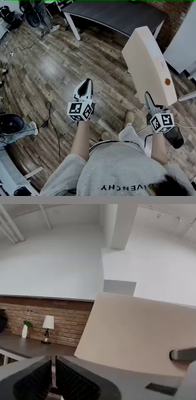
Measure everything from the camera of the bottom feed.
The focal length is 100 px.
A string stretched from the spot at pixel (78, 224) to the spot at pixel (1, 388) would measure 2.61 m.
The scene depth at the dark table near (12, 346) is 0.64 m.
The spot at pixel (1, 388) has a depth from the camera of 0.03 m.
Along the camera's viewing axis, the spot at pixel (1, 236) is 1.60 m out.
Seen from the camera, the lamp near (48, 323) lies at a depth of 1.23 m.
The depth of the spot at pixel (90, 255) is 1.69 m.
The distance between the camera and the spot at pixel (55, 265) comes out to 1.57 m.
